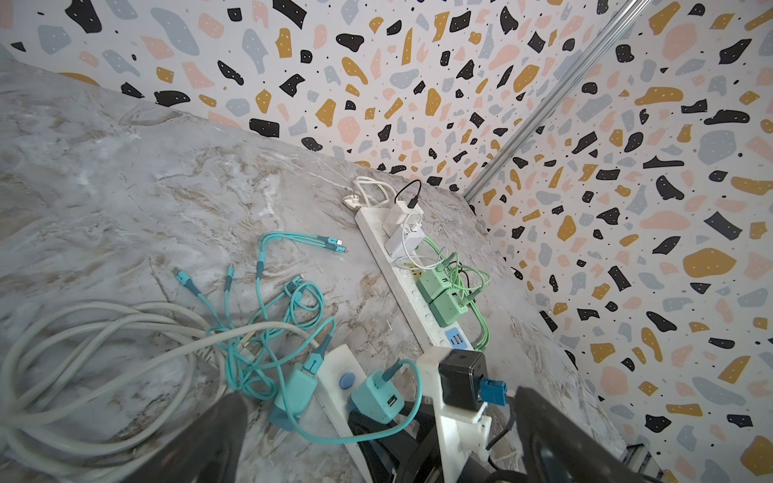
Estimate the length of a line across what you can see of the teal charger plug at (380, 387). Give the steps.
True size ≈ 4.2 cm
Edge pixels: (368, 376), (402, 409)
Size in the image = √((402 − 368)² + (409 − 376)²) = 47 px
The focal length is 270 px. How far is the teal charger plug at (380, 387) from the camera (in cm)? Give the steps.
Distance = focal length × true size / size in the image = 270 × 4.2 / 47 = 24.1 cm
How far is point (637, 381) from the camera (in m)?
0.608
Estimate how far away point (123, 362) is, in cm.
23.5
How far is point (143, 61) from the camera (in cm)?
40.5
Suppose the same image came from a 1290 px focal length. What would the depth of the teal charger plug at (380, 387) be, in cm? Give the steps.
Distance = focal length × true size / size in the image = 1290 × 4.2 / 47 = 115.3 cm
